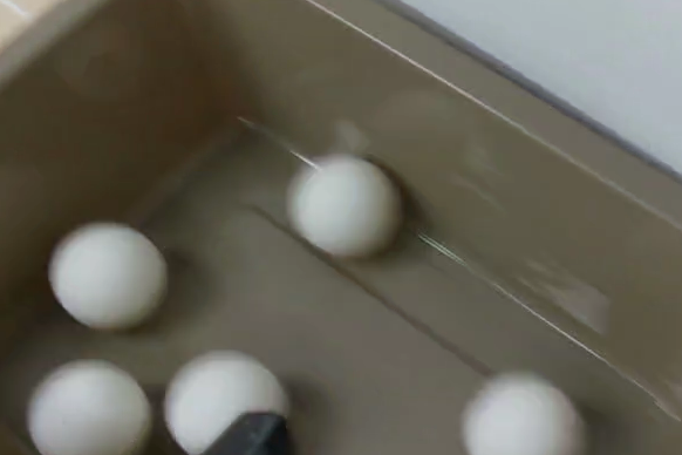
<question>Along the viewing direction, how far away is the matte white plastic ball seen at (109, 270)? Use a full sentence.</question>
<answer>The matte white plastic ball seen at (109, 270) sits 41.2 centimeters from the camera.</answer>
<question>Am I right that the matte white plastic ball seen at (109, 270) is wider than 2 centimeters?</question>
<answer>Yep</answer>
